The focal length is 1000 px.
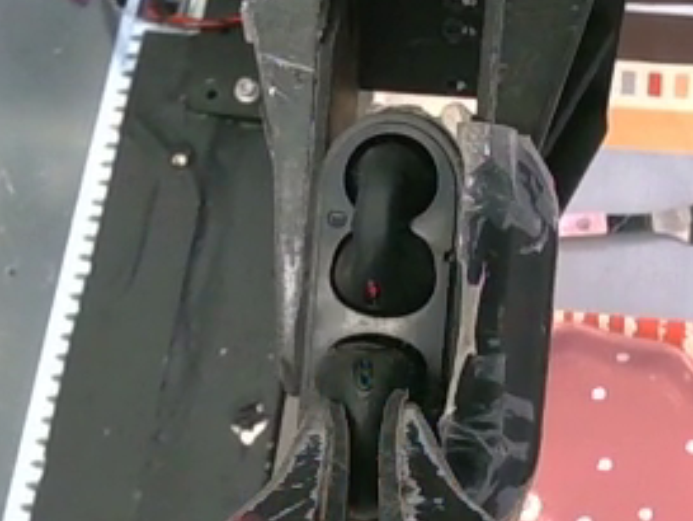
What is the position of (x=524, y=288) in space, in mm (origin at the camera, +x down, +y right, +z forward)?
(4, 25, 140)

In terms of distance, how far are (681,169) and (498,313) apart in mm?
413

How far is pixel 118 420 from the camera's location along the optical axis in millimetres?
510

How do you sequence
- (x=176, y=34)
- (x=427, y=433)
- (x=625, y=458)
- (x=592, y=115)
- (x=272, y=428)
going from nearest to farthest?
(x=427, y=433)
(x=592, y=115)
(x=625, y=458)
(x=272, y=428)
(x=176, y=34)

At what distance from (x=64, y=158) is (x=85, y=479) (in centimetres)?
17.5

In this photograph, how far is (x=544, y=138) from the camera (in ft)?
0.53

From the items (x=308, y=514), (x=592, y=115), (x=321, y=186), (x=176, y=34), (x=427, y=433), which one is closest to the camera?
(x=308, y=514)

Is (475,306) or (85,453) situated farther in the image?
(85,453)

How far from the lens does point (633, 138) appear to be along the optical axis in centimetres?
52.7

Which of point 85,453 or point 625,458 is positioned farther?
point 85,453

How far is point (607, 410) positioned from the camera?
0.48 m

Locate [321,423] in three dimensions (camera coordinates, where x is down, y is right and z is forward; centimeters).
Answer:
(2.2, -0.3, 13.2)

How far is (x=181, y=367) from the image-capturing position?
515 millimetres

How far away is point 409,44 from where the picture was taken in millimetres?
209

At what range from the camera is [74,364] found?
0.52 m

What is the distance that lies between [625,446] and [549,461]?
3.8cm

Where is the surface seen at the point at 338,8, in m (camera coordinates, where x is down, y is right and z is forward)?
(-0.043, -0.001, 0.171)

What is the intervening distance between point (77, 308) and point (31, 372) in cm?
4.0

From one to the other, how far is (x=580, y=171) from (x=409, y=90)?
0.04 meters

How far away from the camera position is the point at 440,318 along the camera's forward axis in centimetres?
15.2

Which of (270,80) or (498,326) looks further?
(270,80)

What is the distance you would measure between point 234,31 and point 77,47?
0.09 meters

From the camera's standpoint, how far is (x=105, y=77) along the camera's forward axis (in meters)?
0.57
